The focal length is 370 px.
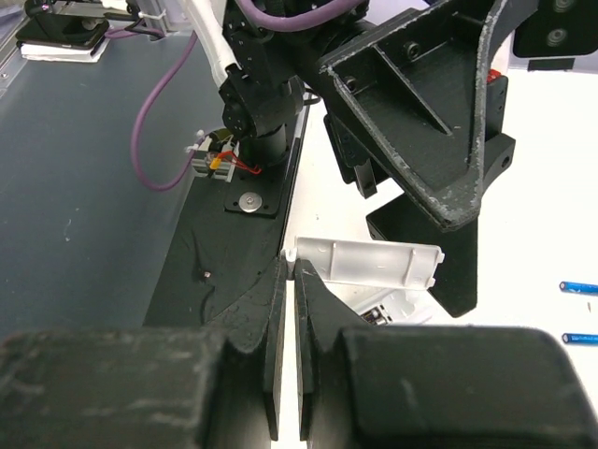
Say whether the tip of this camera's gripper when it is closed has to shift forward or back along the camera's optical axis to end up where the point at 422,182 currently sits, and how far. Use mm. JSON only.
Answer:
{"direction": "back", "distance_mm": 28}

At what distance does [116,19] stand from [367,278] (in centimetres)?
76.0

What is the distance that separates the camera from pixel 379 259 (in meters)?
0.142

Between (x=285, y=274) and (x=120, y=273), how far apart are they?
0.376m

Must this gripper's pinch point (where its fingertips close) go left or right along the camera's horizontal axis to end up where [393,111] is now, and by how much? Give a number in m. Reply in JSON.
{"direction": "right", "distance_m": 0.041}

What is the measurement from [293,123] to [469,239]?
39.8 cm

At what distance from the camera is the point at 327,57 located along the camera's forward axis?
5.98 inches

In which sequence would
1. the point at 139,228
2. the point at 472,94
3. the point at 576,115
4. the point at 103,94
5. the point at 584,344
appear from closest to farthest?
1. the point at 472,94
2. the point at 584,344
3. the point at 139,228
4. the point at 576,115
5. the point at 103,94

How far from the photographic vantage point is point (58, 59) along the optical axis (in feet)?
2.120

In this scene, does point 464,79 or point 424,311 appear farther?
point 424,311

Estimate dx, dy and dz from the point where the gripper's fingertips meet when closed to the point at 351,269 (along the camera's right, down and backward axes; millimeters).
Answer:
(25, 0, 4)

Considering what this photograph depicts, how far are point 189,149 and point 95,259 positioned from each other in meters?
0.192

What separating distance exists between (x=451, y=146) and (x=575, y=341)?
372 millimetres

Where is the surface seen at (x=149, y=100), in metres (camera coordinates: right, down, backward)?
(-0.167, -0.138, -0.412)

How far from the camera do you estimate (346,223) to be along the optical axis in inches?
18.12

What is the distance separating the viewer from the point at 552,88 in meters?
0.563

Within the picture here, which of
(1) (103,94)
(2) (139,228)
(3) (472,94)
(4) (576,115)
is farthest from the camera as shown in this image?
(1) (103,94)

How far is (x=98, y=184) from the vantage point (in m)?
0.507

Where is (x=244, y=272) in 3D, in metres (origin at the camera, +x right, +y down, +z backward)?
(-0.062, 0.058, -0.431)

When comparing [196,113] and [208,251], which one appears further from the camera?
[196,113]

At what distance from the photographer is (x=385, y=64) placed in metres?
0.144

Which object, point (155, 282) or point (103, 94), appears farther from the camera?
point (103, 94)

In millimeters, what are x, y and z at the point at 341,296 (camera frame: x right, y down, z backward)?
(50, 83, -413)

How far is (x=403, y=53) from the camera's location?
0.504ft

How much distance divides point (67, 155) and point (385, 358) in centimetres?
62.0

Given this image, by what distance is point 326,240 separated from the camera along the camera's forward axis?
0.138 metres

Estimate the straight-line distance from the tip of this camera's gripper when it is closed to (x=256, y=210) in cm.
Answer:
32.2
